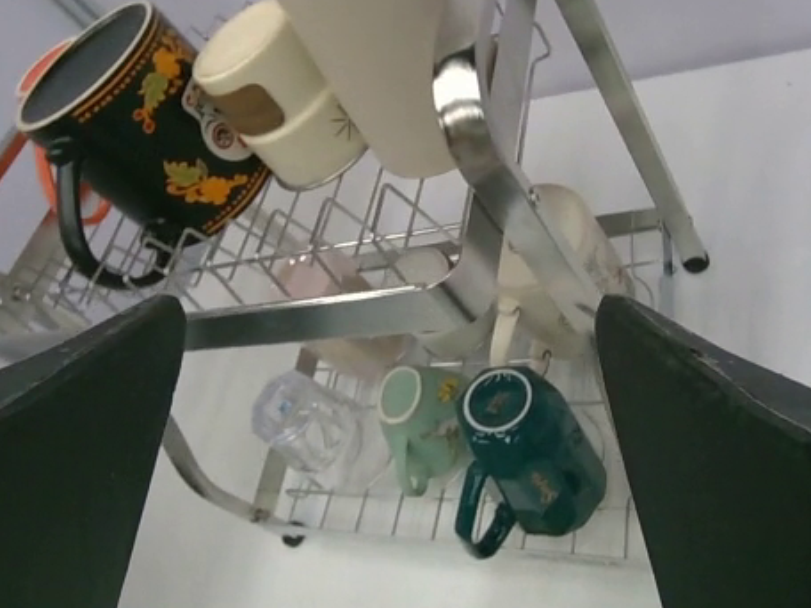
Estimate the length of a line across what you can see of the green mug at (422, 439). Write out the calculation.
Actual size: about 9.8 cm
Edge pixels: (422, 368), (422, 493)
Size in the image = 493 - 368 = 125 px
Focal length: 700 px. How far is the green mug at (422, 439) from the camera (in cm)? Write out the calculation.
Depth = focal length * actual size / size in the image = 700 * 9.8 / 125 = 54.9 cm
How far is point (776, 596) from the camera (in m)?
0.080
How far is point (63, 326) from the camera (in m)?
0.456
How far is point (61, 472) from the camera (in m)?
0.095
